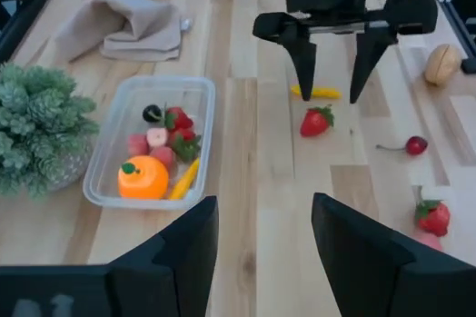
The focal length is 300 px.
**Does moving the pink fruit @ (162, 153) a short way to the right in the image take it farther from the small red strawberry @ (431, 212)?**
No.

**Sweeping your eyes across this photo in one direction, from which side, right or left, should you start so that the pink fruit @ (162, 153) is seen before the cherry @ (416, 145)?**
Left.

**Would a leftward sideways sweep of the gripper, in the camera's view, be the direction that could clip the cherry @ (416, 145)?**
No.

